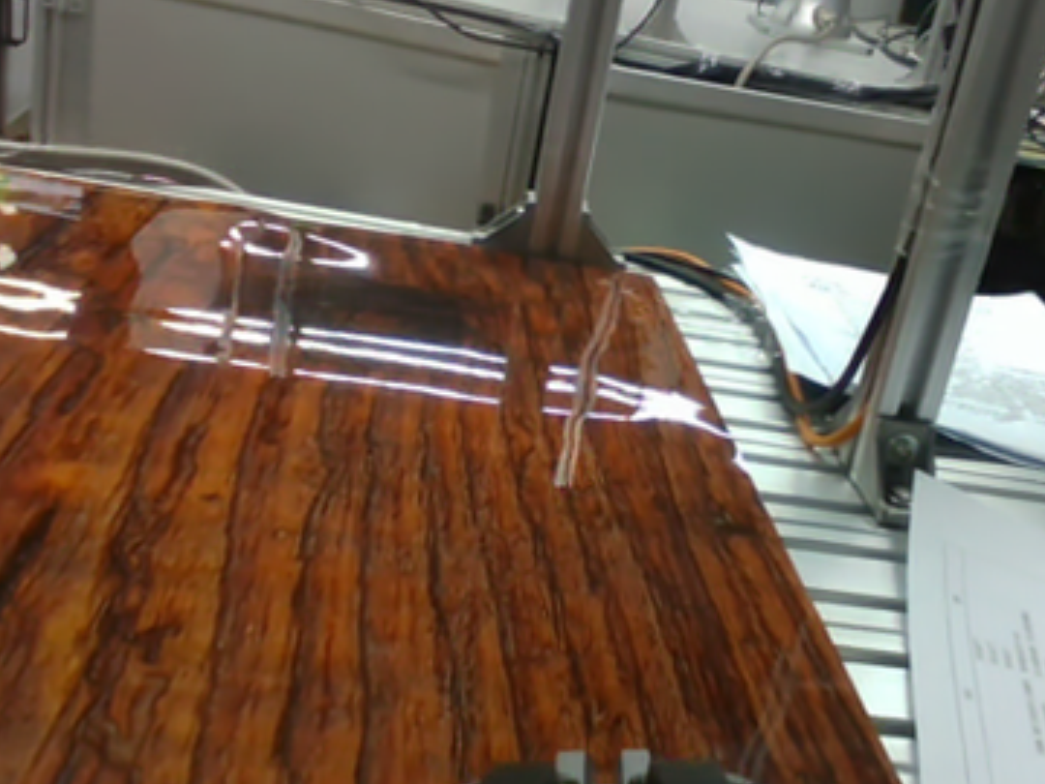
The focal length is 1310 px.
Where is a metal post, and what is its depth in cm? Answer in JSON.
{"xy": [988, 65], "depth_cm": 52.6}
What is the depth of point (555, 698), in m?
0.394
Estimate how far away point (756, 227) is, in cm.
221.4
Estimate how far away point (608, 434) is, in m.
0.585
